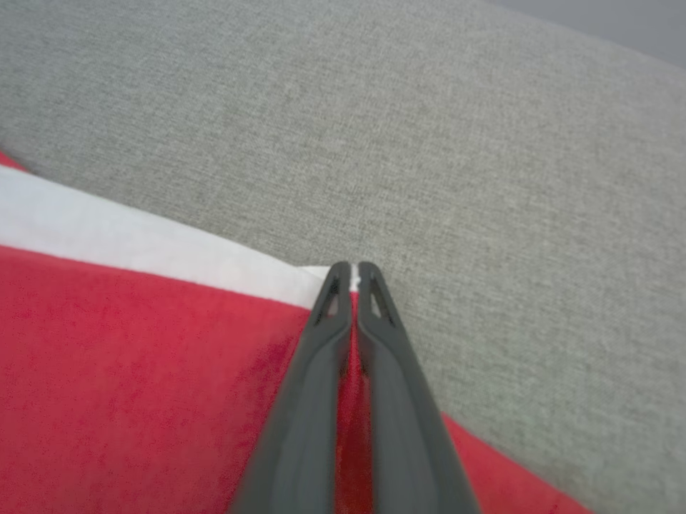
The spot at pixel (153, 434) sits 9 cm from the camera.
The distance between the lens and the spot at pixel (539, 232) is 12 cm.
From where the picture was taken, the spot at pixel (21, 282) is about 10 cm away.
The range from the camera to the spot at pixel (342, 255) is 11 cm.
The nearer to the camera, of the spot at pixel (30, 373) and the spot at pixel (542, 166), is the spot at pixel (30, 373).
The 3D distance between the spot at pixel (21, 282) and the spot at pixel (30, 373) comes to 3 cm.
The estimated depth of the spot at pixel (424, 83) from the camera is 15 cm.
